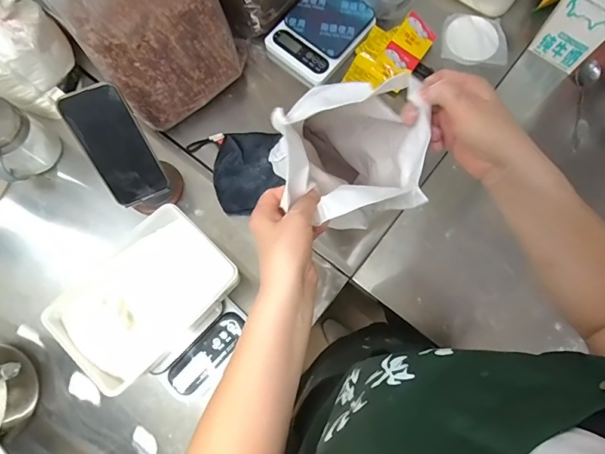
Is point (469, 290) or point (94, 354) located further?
point (469, 290)

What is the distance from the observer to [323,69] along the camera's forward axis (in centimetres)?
69.1

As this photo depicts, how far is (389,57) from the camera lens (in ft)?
2.244

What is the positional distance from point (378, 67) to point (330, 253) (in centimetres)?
34.3

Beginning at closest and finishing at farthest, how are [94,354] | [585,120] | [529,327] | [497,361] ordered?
1. [497,361]
2. [94,354]
3. [529,327]
4. [585,120]

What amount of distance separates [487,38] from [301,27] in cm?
34.8

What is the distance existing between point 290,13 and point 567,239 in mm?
601

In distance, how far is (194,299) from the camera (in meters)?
0.604

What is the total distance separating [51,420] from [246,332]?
45.7cm

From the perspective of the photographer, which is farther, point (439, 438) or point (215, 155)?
point (215, 155)

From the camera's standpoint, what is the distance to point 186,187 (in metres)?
0.666

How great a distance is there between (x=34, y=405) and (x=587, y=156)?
99.1 centimetres

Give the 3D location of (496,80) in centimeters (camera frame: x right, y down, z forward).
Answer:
(37.1, -27.9, 72.3)

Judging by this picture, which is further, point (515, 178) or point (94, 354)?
point (94, 354)

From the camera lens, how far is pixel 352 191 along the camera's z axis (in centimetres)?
36.6

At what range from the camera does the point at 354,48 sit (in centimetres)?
68.9

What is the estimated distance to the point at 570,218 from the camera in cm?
33.1

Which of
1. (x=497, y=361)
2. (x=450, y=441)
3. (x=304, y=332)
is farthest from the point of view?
(x=304, y=332)

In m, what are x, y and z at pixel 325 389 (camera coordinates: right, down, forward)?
(0.031, 0.209, 0.500)

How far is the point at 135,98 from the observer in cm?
60.4

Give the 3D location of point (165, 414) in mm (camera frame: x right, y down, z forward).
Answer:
(-202, 277, 589)

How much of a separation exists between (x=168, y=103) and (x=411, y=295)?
500 millimetres

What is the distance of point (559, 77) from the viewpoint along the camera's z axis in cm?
70.8
